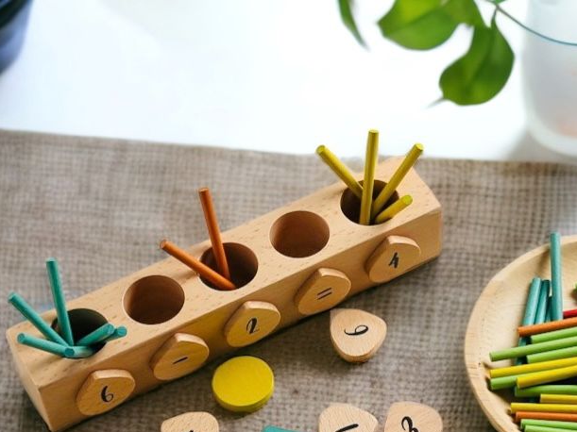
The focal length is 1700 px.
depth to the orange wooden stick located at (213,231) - 0.974 meters.
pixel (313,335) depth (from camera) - 1.021 meters.
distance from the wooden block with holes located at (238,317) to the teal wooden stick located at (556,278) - 0.187 meters.
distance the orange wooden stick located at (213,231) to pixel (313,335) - 0.094 meters.
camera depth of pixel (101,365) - 0.960 meters.
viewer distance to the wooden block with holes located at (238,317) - 0.982 meters.
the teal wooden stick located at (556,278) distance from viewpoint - 0.994 meters.
